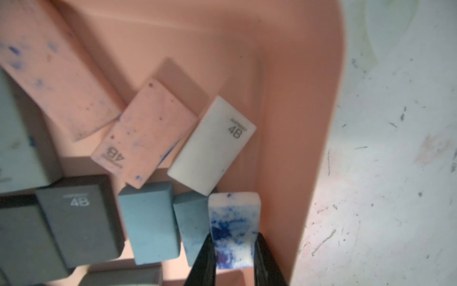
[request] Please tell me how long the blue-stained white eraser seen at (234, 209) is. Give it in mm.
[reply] around 38 mm
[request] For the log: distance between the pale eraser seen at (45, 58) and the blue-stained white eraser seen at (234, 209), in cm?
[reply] around 9.4 cm
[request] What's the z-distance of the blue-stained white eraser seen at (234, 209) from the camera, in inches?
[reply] around 2.9 in
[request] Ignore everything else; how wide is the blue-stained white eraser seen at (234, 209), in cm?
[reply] around 2.3 cm
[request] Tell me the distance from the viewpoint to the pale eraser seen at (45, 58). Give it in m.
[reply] around 0.062 m
